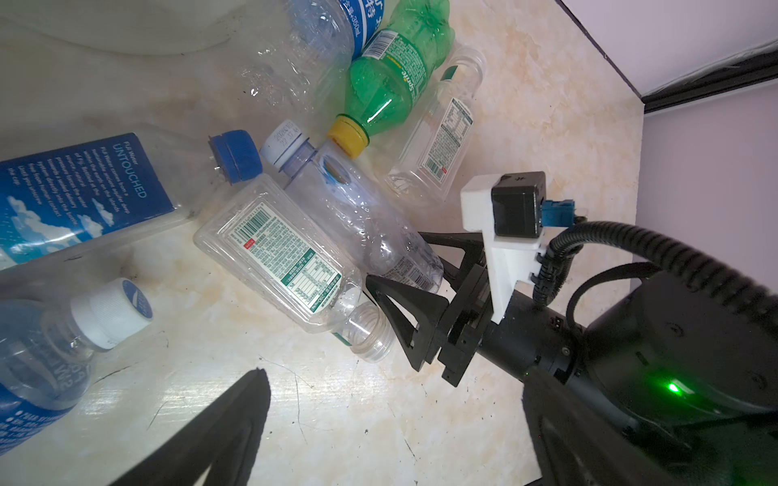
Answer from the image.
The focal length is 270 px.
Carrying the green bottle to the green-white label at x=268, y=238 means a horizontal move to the left in the frame.
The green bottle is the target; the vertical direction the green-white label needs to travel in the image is up.
